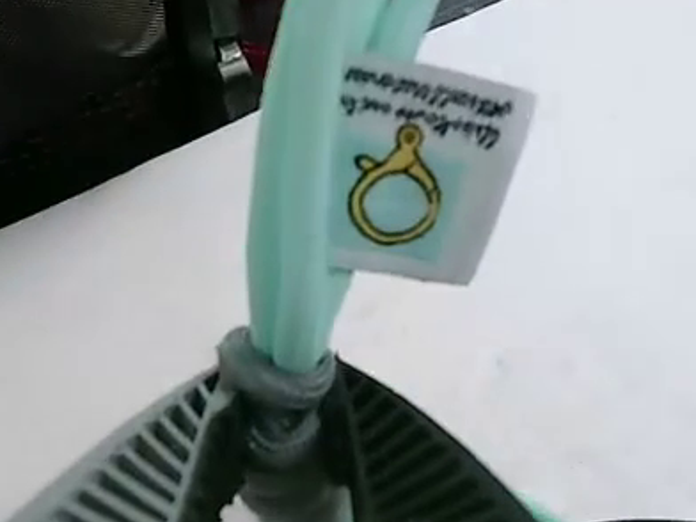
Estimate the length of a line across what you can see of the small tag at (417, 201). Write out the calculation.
Real span ≈ 3.3 cm
Edges: (404, 273), (443, 69)
Span in the image = √((443 − 404)² + (273 − 69)²) = 208 px
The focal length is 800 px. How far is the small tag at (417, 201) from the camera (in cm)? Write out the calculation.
Depth = focal length × real span / span in the image = 800 × 3.3 / 208 = 12.7 cm
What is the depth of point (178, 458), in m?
0.11
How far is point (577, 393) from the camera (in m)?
0.48
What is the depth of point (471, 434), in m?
0.47
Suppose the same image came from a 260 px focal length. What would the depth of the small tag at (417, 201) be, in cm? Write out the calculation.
Depth = focal length × real span / span in the image = 260 × 3.3 / 208 = 4.1 cm
